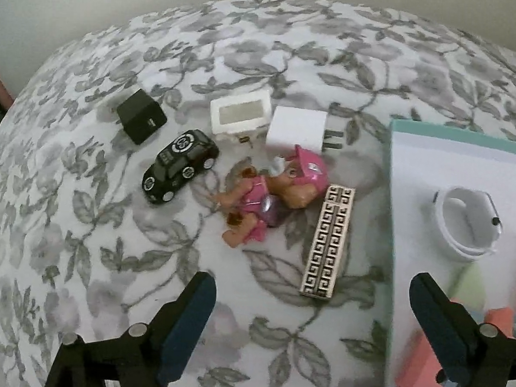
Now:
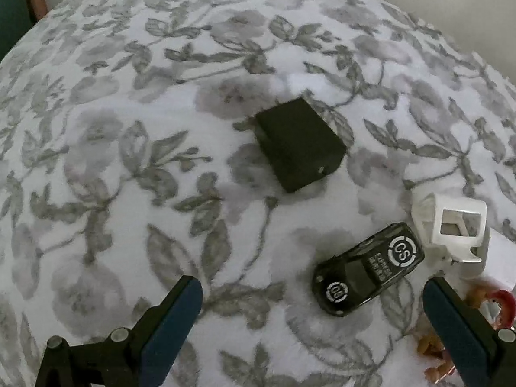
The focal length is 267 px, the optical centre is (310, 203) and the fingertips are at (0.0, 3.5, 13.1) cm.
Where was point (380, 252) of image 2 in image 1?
[167, 148]
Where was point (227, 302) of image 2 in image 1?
[104, 215]
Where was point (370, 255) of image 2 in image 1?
[161, 152]
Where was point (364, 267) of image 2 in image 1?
[158, 161]
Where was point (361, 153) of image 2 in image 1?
[185, 105]
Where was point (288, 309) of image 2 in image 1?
[133, 209]
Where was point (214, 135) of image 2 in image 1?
[106, 132]
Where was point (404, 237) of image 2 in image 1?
[185, 134]
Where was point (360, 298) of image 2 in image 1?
[165, 184]
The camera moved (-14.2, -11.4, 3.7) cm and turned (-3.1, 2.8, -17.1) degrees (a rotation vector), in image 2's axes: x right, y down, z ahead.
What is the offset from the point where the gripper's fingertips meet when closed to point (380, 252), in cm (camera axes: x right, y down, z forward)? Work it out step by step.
Match in image 1: (167, 148)
Lens distortion: too large to triangulate
Estimated depth ~ 14.1 cm
Right of the camera ~ 3.8 cm
Down from the camera ~ 2.7 cm
Offset = (right, down, depth) - fingertips = (3.8, 2.7, 14.1) - (0.0, 3.5, 13.1) = (3.8, -0.8, 1.0) cm
Would closing now pinch that exact spot? maybe
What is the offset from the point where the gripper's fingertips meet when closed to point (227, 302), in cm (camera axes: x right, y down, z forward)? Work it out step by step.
Match in image 1: (104, 215)
Lens distortion: too large to triangulate
Estimated depth ~ 14.2 cm
Right of the camera ~ -4.9 cm
Down from the camera ~ 5.8 cm
Offset = (right, down, depth) - fingertips = (-4.9, 5.8, 14.2) - (0.0, 3.5, 13.1) = (-4.9, 2.3, 1.1) cm
Would closing now pinch that exact spot? no
